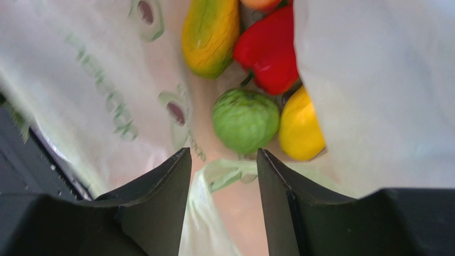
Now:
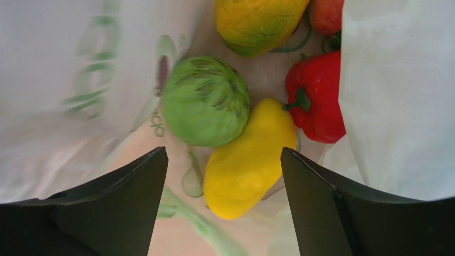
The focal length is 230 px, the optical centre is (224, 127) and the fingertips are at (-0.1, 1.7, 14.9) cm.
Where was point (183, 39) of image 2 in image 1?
[179, 87]
